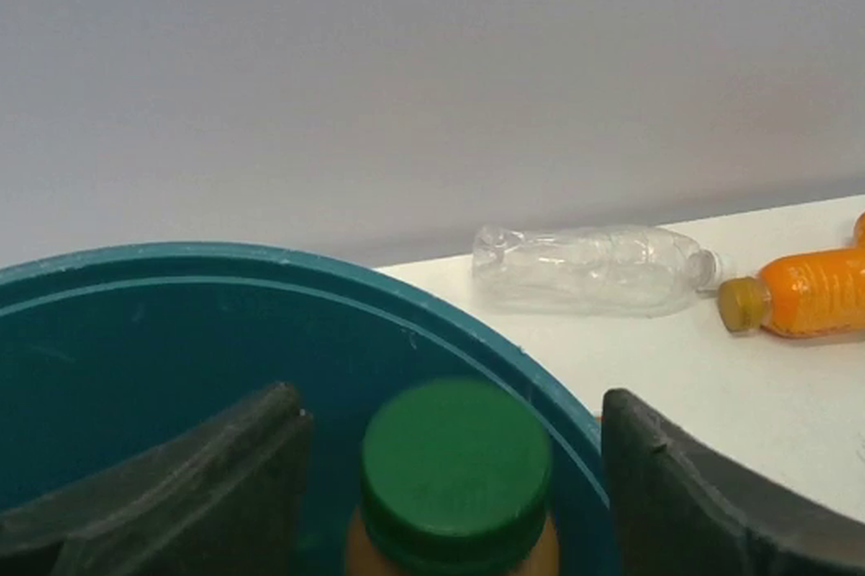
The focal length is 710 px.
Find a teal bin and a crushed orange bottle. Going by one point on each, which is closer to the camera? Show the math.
Teal bin: at (54, 364), depth ≈ 20.9 cm
Crushed orange bottle: at (821, 293), depth ≈ 52.5 cm
Depths: 20.9 < 52.5
Closer to the camera: teal bin
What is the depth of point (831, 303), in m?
0.526
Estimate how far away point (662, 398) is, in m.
0.515
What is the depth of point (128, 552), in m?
0.075
